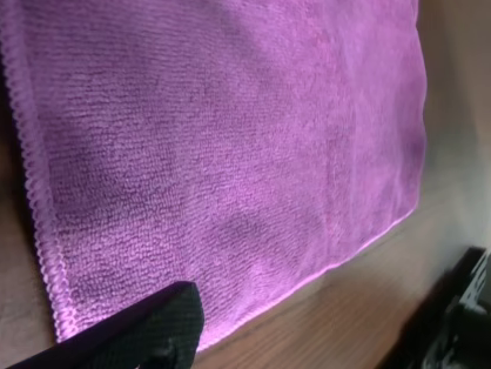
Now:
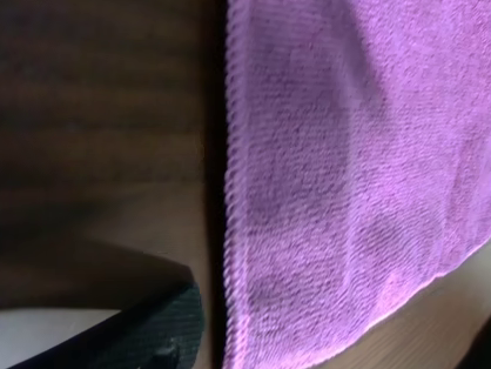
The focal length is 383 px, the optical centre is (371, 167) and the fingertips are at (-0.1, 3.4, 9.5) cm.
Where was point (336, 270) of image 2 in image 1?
[175, 262]
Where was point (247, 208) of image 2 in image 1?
[55, 212]
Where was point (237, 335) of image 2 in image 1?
[66, 326]
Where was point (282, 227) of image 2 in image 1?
[100, 226]
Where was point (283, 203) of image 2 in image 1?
[100, 206]
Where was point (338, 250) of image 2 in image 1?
[175, 244]
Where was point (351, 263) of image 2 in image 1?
[201, 257]
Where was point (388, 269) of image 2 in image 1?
[248, 260]
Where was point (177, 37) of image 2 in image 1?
out of view
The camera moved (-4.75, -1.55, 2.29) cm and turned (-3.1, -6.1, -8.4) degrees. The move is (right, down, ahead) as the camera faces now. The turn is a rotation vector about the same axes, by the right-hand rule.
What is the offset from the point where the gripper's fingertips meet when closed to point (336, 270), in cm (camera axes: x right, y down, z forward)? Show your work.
In image 1: (175, 262)
Lens distortion: small
Corrected for the turn = (175, 262) rotated by (3.1, 6.1, 8.4) degrees = (216, 211)
Disparity in x = 216 − 336 = -120 px
Pixels from centre = 216 − 371 = -155 px
Depth = (focal length × move right − pixels from centre × move ahead) ÷ disparity = (383 × (-4.75) − (-155) × 2.29) ÷ (-120) = (-1819.25 − (-354.95)) ÷ (-120) = -1464.3 ÷ (-120) = 12.2 cm
Right of the camera = (x − centre x) × depth ÷ focal length = (336 − 371) × 12.2 ÷ 383 = -1.1 cm
Down from the camera = (y − centre y) × depth ÷ focal length = (270 − 167) × 12.2 ÷ 383 = 3.3 cm
From the fingertips = (right, down, depth) − fingertips = (-1.1, 3.3, 12.2) − (-0.1, 3.4, 9.5) = (-1.0, -0.1, 2.7) cm
Between the fingers? no
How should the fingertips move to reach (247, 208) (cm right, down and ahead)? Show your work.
In image 1: (55, 212)
Lens distortion: small
Corrected for the turn = (55, 212) rotated by (3.1, 6.1, 8.4) degrees = (117, 148)
Disparity in x = 117 − 247 = -130 px
Pixels from centre = 117 − 371 = -254 px
Depth = (focal length × move right − pixels from centre × move ahead) ÷ disparity = (383 × (-4.75) − (-254) × 2.29) ÷ (-130) = (-1819.25 − (-581.66)) ÷ (-130) = -1237.59 ÷ (-130) = 9.5 cm
Right of the camera = (x − centre x) × depth ÷ focal length = (247 − 371) × 9.5 ÷ 383 = -3.1 cm
Down from the camera = (y − centre y) × depth ÷ focal length = (208 − 167) × 9.5 ÷ 383 = 1.0 cm
From the fingertips = (right, down, depth) − fingertips = (-3.1, 1.0, 9.5) − (-0.1, 3.4, 9.5) = (-3.0, -2.4, 0.0) cm
Between the fingers? no
